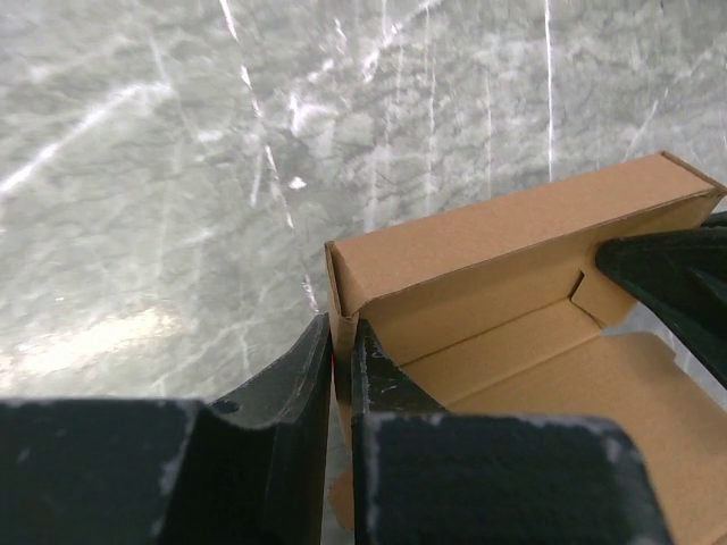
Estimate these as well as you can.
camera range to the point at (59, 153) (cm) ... 17
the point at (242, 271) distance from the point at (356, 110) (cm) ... 10
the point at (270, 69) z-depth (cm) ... 21
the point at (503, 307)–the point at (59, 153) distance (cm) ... 19
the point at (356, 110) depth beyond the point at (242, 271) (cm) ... 3
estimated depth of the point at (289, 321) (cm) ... 19
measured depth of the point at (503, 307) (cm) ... 20
